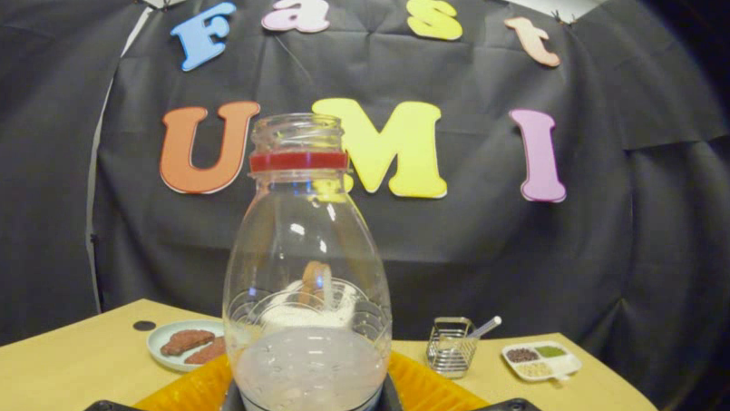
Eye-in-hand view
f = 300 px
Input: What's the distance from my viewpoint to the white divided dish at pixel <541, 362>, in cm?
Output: 41.6 cm
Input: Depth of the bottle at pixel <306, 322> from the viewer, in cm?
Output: 8.1 cm
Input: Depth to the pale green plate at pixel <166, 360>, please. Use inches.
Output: 13.6 in
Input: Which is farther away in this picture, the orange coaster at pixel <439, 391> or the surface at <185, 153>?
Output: The surface at <185, 153>
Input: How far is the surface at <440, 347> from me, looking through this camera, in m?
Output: 0.448 m
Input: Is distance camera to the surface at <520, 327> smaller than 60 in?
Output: Yes
